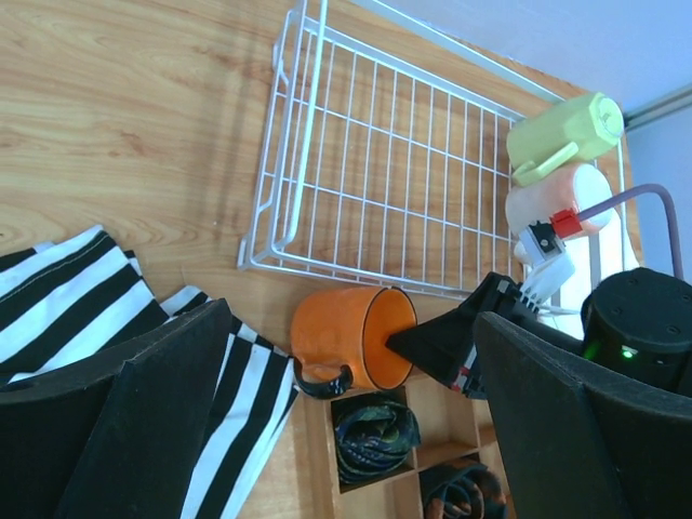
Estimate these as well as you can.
Prompt: please estimate depth for point (466, 356)
A. 16.6 centimeters
B. 32.9 centimeters
C. 65.3 centimeters
Response: B

Prompt: Say the depth of point (325, 450).
A. 22.3 centimeters
B. 13.4 centimeters
C. 37.1 centimeters
D. 61.6 centimeters
Response: C

Prompt: Tell me if point (504, 218) is farther away than point (627, 243).
A. Yes
B. No
Response: B

Prompt: What distance separates point (434, 36) from the camera?
A. 57.1 centimeters
B. 107.2 centimeters
C. 30.4 centimeters
D. 201.3 centimeters
Response: A

Prompt: Answer this for the image: point (263, 478) closer to the camera than point (562, 304)?
A. Yes
B. No
Response: A

Prompt: How far does point (562, 304) sit from point (627, 243)?
A. 19.7 centimeters
B. 35.7 centimeters
Response: A

